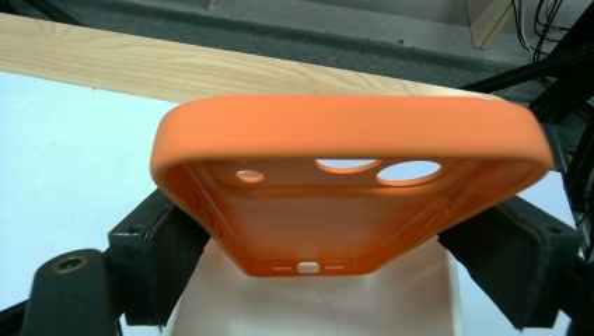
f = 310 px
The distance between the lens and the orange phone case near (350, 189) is 7 cm.
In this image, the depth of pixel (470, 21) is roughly 134 cm.
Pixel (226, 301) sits 19 cm from the camera.
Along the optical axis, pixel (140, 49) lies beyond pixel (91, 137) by 8 cm.
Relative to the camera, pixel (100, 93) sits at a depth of 26 cm.
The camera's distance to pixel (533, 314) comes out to 7 cm.
